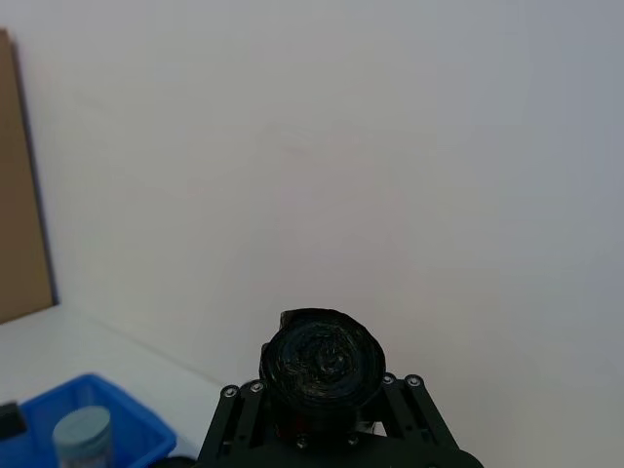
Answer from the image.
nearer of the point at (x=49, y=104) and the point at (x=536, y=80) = point at (x=536, y=80)
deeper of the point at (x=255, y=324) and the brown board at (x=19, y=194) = brown board at (x=19, y=194)
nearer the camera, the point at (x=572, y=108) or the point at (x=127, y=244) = point at (x=572, y=108)
